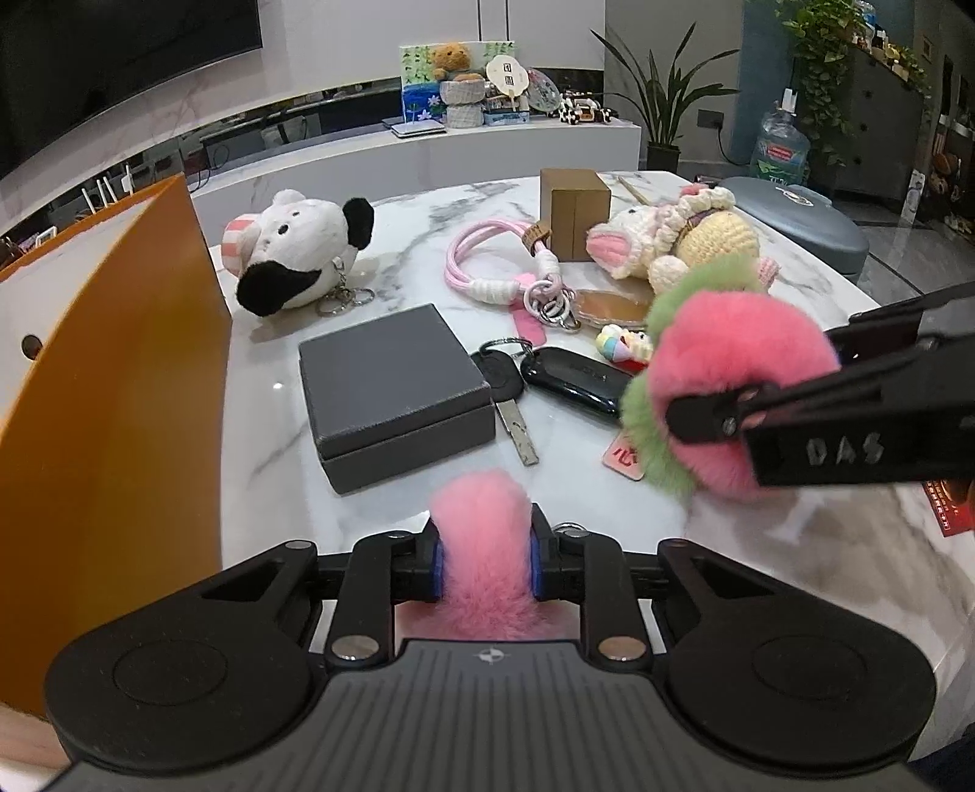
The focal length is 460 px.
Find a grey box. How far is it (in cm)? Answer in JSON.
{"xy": [397, 390], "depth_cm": 18.1}
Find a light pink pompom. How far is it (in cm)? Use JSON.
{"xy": [482, 537], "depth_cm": 11.3}
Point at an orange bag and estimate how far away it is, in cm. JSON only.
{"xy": [110, 390], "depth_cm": 10.5}
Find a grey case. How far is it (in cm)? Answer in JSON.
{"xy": [799, 220], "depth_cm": 44.5}
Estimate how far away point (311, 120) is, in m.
1.22
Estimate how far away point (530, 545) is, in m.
0.12
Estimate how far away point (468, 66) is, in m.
1.17
